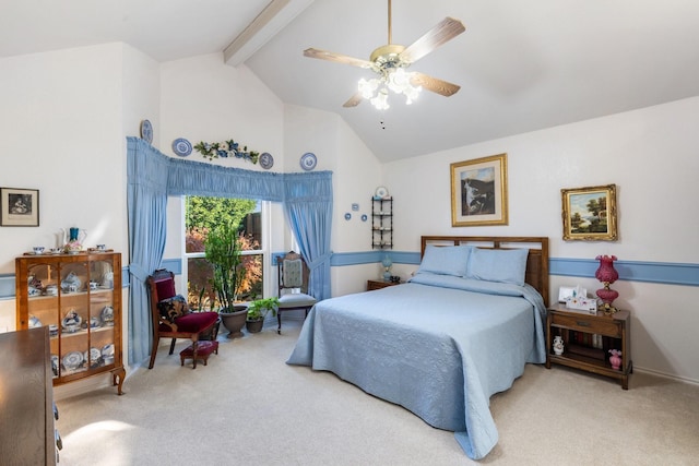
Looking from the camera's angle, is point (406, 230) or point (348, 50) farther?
point (406, 230)

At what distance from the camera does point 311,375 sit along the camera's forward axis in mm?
3100

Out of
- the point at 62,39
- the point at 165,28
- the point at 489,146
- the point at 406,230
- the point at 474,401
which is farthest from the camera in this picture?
the point at 406,230

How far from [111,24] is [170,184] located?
5.64 ft

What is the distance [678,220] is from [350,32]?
3.68 metres

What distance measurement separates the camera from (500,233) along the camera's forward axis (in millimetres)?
4113

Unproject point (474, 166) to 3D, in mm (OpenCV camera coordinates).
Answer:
(1679, -895, 4328)

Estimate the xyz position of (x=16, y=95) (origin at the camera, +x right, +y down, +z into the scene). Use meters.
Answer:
(-2.63, -1.09, 2.55)

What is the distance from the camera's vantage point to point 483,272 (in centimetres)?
380

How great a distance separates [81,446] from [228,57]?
4377 millimetres

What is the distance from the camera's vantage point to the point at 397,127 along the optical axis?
459 centimetres

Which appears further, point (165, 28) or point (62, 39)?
point (165, 28)

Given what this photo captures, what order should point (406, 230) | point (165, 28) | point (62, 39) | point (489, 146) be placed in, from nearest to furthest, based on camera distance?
point (62, 39), point (165, 28), point (489, 146), point (406, 230)

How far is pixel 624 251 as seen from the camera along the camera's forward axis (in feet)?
10.5

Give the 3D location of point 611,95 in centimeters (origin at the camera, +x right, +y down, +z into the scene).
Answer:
(254, -133, 313)

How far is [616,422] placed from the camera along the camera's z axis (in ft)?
7.64

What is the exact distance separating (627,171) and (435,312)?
7.99ft

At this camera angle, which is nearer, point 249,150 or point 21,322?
point 21,322

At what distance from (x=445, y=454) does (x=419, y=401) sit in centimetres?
40

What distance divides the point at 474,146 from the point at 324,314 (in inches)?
118

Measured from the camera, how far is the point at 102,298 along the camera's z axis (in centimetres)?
280

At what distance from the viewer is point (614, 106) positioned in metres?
3.20

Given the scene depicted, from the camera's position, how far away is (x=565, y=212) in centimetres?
354
